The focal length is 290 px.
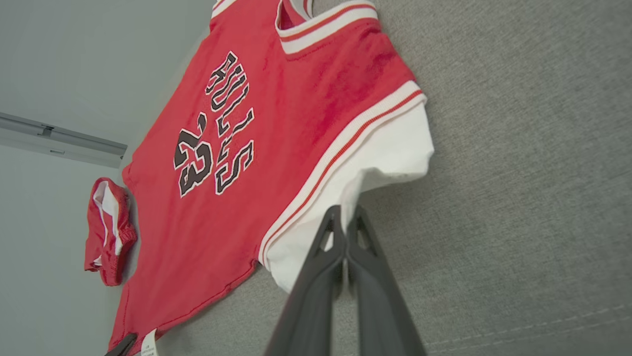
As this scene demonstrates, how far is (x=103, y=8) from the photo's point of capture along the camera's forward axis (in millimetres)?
731

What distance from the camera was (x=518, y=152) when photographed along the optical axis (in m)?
0.132

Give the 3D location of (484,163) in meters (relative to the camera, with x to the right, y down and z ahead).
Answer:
(0.086, -0.007, 0.141)

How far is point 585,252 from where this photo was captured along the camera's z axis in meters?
0.115

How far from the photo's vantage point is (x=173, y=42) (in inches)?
33.20

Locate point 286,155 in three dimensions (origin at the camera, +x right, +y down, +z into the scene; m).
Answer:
(-0.022, -0.017, 0.225)

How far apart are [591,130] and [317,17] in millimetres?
166

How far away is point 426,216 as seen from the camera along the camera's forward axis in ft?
0.519

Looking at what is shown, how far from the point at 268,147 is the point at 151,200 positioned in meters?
0.269

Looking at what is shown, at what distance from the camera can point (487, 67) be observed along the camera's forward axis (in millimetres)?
145

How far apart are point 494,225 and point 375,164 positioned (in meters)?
0.069

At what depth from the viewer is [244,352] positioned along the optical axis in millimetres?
262

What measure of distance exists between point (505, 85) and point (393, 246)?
0.343 ft

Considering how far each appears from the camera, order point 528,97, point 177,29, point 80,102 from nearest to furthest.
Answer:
1. point 528,97
2. point 177,29
3. point 80,102

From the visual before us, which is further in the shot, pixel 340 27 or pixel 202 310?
pixel 202 310

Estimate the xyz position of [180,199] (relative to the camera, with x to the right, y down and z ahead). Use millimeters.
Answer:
(-157, 26, 347)

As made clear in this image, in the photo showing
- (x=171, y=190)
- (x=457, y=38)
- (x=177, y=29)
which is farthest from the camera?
(x=177, y=29)

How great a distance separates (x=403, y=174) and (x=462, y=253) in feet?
0.170

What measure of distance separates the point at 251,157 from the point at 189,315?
183mm

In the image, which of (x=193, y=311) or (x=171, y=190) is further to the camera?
(x=171, y=190)

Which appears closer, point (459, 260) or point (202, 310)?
point (459, 260)

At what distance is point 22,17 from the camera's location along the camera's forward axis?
0.711 metres

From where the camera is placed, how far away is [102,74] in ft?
2.934
